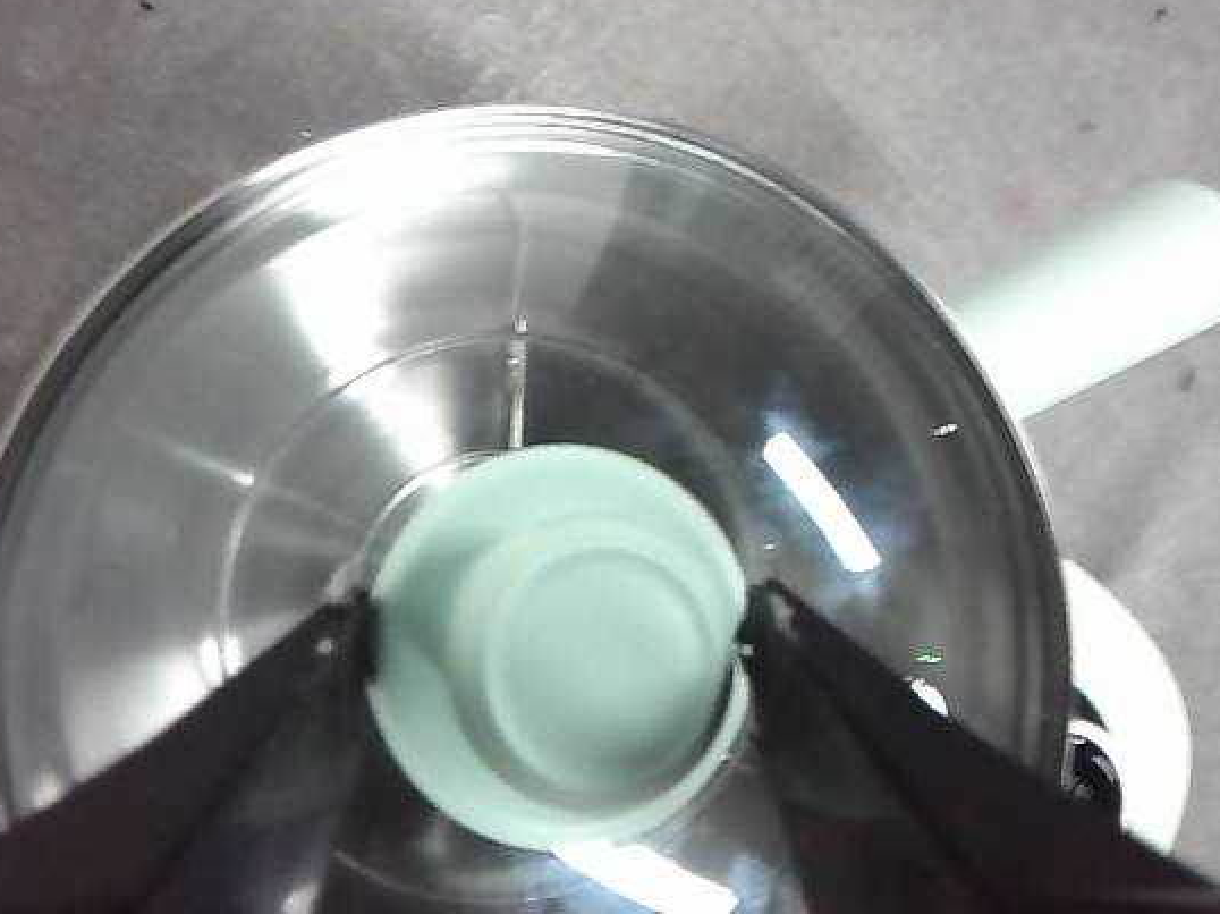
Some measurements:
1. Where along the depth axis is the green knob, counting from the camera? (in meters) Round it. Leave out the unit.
0.11
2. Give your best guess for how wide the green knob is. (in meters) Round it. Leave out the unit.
0.04
